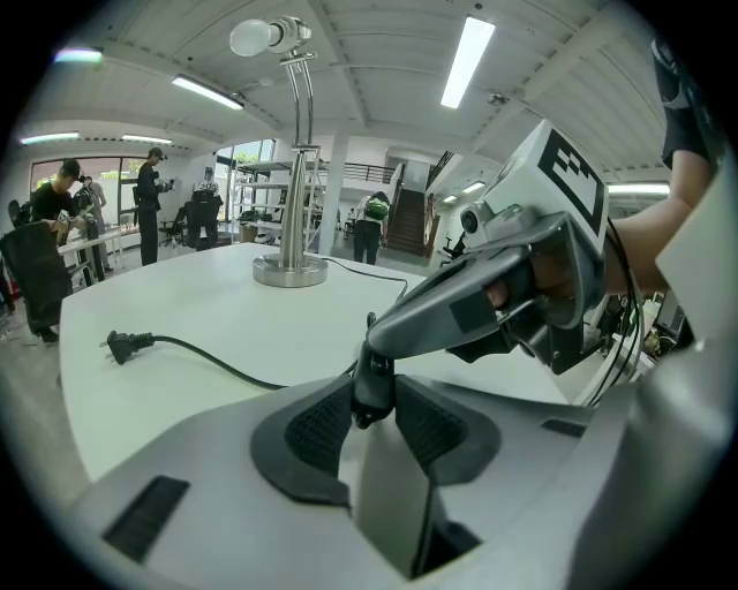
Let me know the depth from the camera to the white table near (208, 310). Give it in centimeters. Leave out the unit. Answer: 17.1
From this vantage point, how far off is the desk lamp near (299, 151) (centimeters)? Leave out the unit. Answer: 24.4
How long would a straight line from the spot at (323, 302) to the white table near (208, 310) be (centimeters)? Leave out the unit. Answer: 15.8
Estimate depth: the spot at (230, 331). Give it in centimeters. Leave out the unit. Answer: 15.3
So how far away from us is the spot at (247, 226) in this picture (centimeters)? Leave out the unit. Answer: 286.3
